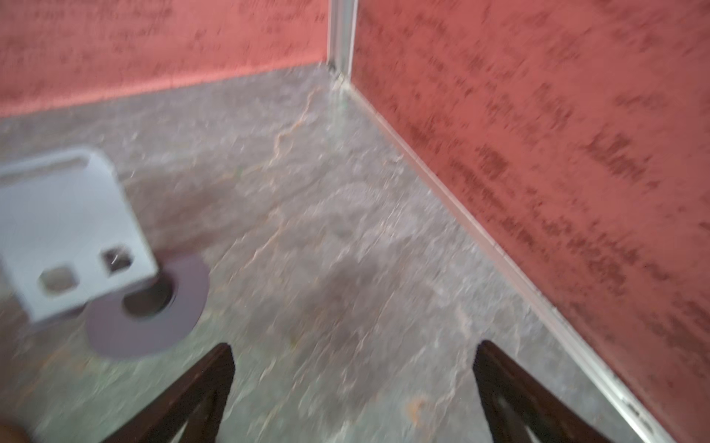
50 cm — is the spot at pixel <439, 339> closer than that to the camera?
yes
